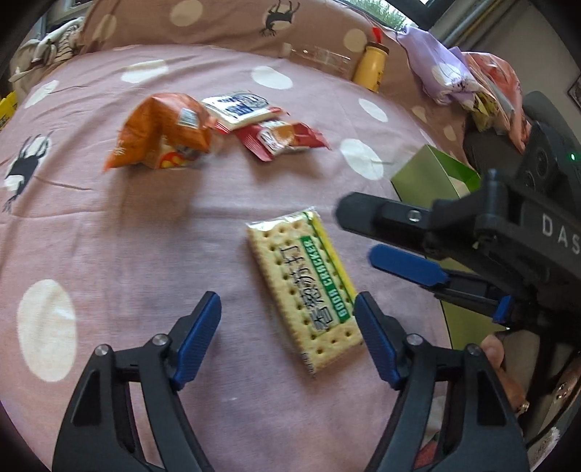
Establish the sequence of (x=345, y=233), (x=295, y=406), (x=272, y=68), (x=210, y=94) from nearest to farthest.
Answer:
1. (x=295, y=406)
2. (x=345, y=233)
3. (x=210, y=94)
4. (x=272, y=68)

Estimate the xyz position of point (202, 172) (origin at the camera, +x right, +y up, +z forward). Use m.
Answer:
(-0.071, 0.053, 0.165)

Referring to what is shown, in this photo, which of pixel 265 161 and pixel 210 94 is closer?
pixel 265 161

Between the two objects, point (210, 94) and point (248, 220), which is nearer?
point (248, 220)

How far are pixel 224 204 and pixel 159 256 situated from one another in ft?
0.202

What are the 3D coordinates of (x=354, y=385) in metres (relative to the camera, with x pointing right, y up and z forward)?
(0.045, -0.105, 0.128)

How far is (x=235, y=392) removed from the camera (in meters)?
0.104

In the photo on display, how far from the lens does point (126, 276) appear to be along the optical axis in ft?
0.364

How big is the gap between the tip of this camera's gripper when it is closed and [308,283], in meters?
0.014

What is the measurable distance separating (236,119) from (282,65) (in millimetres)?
247

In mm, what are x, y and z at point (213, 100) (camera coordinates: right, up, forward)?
(-82, 145, 193)

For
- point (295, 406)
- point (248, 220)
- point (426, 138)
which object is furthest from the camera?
point (426, 138)

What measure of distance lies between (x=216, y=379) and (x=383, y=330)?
0.095 m

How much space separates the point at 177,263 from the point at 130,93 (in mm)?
213

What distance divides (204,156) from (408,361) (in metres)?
0.198

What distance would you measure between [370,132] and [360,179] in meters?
0.125

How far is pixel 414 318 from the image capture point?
17.4 centimetres

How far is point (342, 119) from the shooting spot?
28.7 cm

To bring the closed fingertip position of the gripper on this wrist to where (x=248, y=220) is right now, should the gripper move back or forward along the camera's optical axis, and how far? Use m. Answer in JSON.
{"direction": "forward", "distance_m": 0.031}

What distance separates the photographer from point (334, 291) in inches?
5.49

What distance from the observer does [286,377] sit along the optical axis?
119 mm

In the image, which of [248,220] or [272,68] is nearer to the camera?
[248,220]

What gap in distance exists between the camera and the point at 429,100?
500 millimetres

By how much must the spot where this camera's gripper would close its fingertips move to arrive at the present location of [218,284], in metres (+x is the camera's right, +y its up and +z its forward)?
(-0.045, 0.006, 0.003)

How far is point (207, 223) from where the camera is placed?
0.149 meters

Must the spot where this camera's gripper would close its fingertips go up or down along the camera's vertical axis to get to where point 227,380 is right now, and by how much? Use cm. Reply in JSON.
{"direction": "down", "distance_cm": 4.8}

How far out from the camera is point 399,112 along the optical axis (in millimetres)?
427
